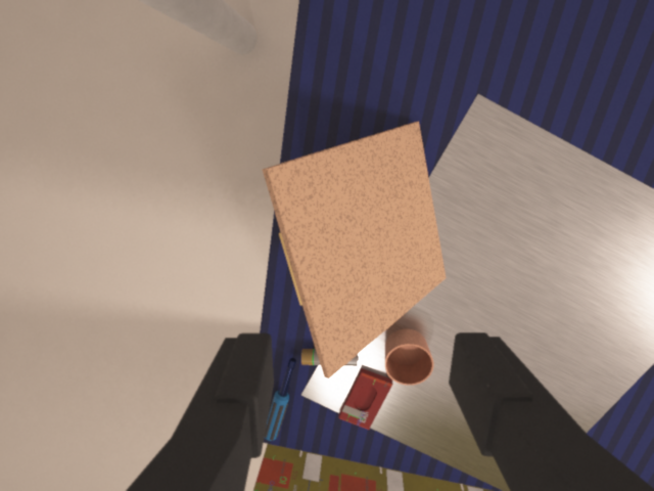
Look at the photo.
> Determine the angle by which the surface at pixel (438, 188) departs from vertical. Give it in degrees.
90
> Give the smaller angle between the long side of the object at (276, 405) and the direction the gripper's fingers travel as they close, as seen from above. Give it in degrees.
74
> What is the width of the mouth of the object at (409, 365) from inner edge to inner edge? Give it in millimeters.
49
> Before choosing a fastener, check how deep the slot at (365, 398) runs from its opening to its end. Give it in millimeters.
4
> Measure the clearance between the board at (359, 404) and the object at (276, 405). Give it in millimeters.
65
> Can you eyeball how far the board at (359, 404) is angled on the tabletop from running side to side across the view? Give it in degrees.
70
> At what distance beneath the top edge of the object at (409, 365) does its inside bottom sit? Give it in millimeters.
31
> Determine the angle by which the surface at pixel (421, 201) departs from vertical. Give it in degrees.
40
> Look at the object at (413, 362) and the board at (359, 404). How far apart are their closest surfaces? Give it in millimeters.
22
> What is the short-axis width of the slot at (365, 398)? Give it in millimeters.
20
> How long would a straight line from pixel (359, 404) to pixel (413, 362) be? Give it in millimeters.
88
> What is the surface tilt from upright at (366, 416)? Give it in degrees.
89
